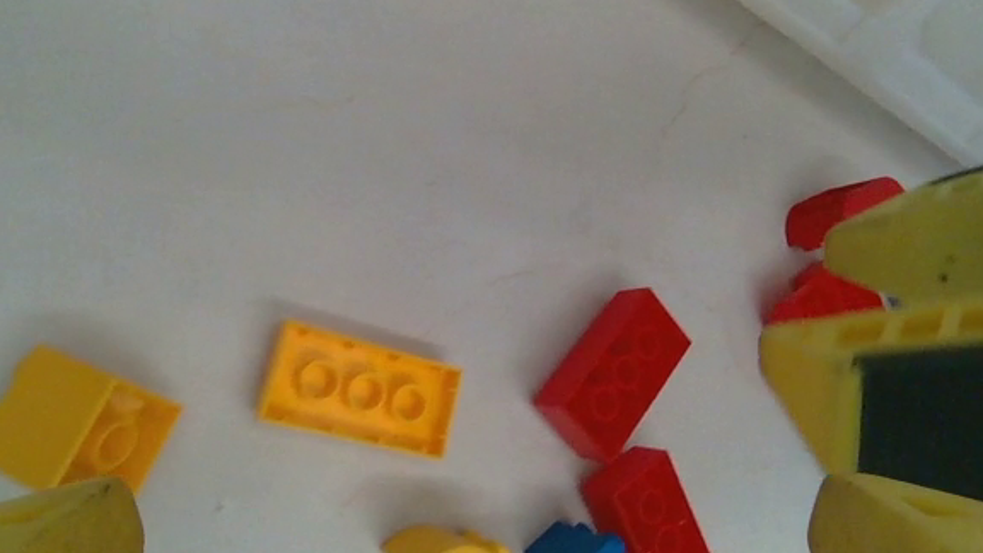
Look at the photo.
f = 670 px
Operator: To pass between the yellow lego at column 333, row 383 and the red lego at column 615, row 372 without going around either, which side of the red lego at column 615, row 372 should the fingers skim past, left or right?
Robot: Left
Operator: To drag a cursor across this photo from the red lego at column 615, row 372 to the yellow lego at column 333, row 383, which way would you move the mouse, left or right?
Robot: Left
